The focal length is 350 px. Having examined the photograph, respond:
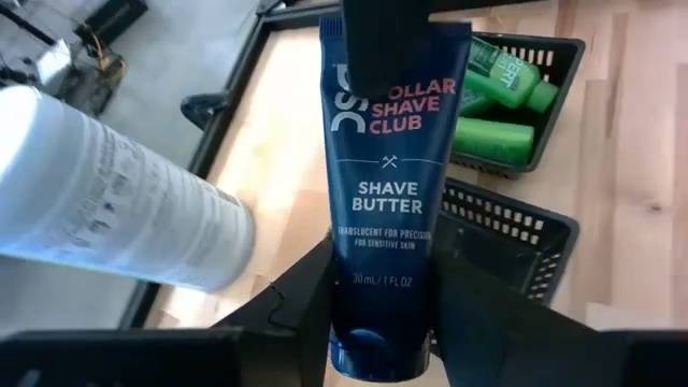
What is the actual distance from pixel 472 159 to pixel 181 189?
23.8 centimetres

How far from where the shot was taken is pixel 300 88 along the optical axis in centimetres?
43.4

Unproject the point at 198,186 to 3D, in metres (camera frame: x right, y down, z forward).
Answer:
(-0.136, -0.010, 0.317)

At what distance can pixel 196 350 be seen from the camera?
35 millimetres

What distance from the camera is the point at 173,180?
0.941ft

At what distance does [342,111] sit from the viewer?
91 millimetres

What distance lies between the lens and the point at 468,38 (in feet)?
0.28

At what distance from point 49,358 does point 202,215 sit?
29.0cm

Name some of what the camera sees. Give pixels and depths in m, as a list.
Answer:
- dark blue shave butter tube [388, 172]: 0.090 m
- empty black tray [504, 242]: 0.270 m

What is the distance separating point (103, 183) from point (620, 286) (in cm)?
35.4

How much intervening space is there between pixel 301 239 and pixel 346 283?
262mm

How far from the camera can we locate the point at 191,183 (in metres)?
0.31

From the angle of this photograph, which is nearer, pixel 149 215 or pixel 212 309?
pixel 149 215

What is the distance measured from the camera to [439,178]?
9.2 centimetres

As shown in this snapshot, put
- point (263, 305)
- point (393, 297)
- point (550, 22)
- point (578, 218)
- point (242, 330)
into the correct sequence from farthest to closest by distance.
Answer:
1. point (550, 22)
2. point (578, 218)
3. point (393, 297)
4. point (263, 305)
5. point (242, 330)

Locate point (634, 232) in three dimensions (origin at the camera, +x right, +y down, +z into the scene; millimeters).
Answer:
(201, 25, 240)

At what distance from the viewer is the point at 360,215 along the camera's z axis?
92 millimetres

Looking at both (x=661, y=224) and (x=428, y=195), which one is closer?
(x=428, y=195)
